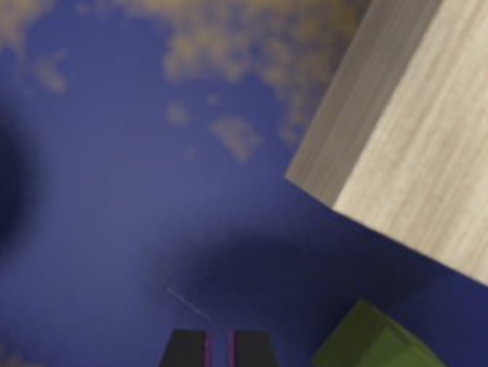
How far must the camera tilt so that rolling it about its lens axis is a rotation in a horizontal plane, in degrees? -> 6 deg
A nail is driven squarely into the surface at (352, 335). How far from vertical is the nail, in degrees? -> 90 deg
